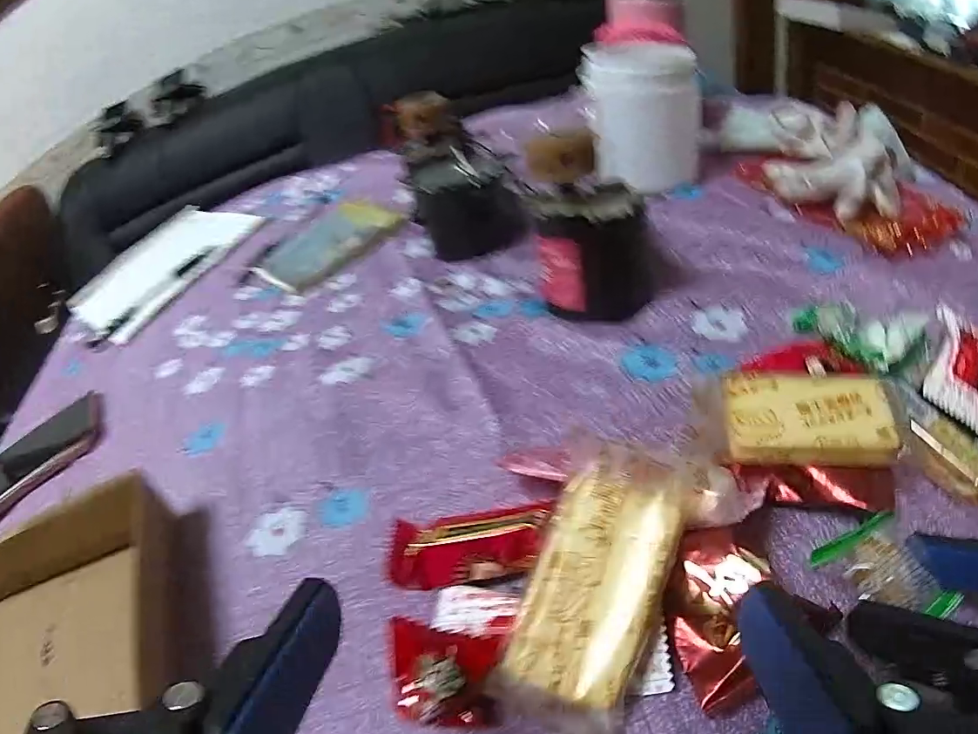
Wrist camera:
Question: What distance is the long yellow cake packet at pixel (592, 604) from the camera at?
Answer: about 146 mm

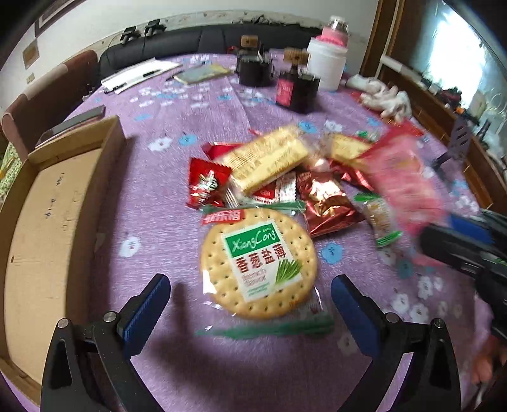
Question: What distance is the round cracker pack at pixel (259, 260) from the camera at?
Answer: about 116 mm

